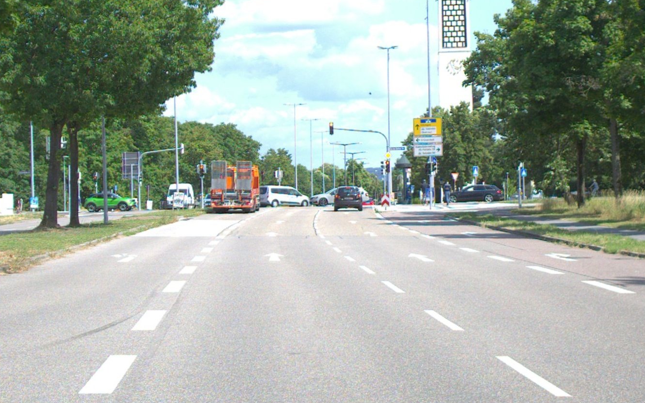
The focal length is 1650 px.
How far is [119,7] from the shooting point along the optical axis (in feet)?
187

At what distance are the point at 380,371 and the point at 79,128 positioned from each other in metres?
49.0

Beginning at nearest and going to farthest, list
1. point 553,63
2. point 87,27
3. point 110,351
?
point 110,351
point 87,27
point 553,63

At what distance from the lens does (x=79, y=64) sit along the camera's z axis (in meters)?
57.9

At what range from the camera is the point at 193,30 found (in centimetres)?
6047

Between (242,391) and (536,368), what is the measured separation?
10.2 feet

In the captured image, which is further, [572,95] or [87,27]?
[572,95]

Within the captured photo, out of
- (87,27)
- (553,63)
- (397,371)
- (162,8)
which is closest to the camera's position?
(397,371)

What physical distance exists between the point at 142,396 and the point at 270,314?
8177 millimetres

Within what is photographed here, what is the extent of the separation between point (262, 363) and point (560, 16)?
56881 mm

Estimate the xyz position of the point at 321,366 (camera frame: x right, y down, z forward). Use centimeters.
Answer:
(0, 141, 1420)

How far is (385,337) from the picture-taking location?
17.2 m

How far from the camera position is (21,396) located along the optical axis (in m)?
12.0

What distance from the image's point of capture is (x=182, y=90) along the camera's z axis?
6353cm

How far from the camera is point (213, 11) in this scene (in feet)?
211

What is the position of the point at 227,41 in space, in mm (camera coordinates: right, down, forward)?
(-3751, -6258, 65046)

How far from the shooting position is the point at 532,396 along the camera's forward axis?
12363 mm

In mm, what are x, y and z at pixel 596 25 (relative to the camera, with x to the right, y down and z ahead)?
(11324, -7211, 68791)

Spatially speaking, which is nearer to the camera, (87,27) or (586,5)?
(87,27)

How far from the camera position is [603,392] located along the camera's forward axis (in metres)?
12.7

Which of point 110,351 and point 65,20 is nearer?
point 110,351

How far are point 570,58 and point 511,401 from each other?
5964 centimetres

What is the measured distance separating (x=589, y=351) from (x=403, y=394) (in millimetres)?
4112
